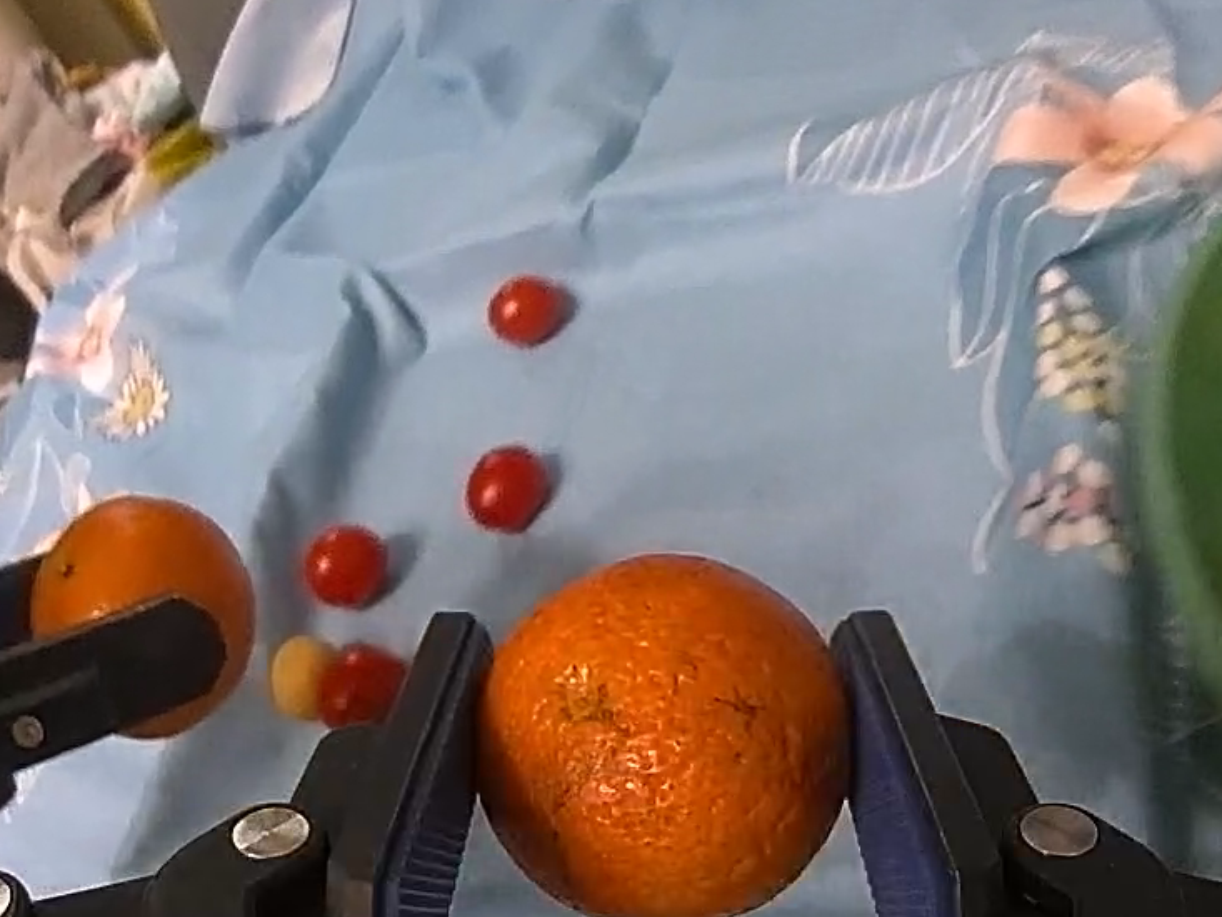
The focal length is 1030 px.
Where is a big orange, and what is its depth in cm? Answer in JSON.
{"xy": [662, 746], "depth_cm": 9.2}
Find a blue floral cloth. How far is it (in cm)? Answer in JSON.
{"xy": [866, 129], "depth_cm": 35.7}
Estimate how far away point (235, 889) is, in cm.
6.8
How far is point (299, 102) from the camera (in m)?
0.709
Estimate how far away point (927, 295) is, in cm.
33.2
